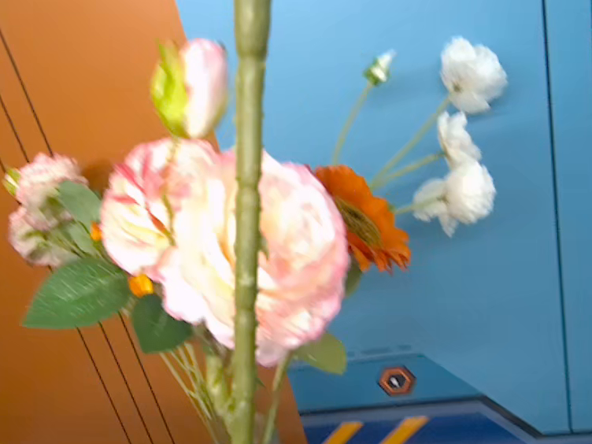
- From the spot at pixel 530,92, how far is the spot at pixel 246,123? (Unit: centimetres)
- Roughly 51.8 centimetres in a straight line.
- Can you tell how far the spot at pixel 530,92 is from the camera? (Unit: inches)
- Somewhere near 20.8 inches.
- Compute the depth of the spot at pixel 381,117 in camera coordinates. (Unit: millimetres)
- Its depth is about 553 millimetres.
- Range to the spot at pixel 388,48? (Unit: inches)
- It's 20.8 inches away.
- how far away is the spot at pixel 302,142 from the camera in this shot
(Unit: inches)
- Roughly 22.5 inches from the viewpoint.
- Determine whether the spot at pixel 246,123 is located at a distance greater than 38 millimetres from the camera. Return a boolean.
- True
